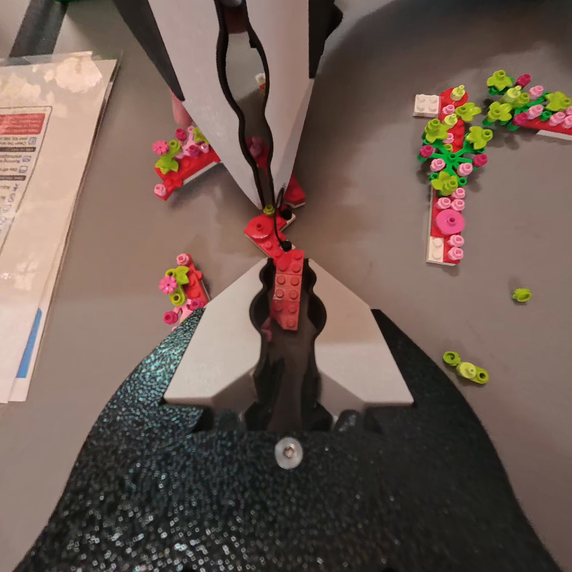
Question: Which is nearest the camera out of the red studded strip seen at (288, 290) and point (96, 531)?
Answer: Point (96, 531)

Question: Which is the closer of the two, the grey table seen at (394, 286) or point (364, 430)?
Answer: Point (364, 430)

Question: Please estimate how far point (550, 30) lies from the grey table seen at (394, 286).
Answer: Approx. 24.4 cm

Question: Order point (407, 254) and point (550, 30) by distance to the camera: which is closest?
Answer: Point (407, 254)

